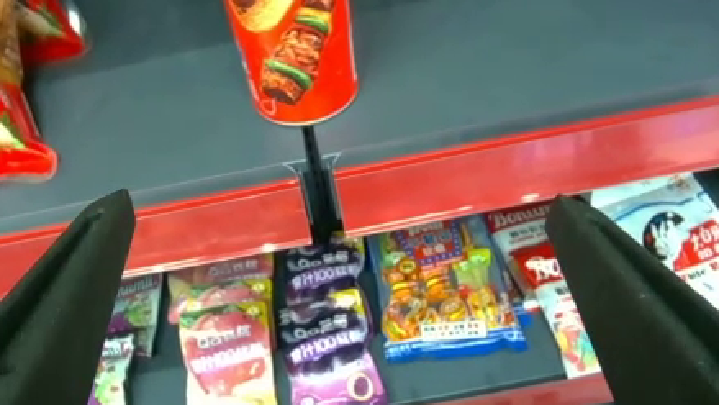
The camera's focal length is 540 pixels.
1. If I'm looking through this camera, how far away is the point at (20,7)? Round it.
~37 cm
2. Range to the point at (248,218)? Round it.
~30 cm
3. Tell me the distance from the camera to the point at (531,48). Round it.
~35 cm
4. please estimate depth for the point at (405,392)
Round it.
~62 cm
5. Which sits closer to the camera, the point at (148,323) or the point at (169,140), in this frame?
the point at (169,140)
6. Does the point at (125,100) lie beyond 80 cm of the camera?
no
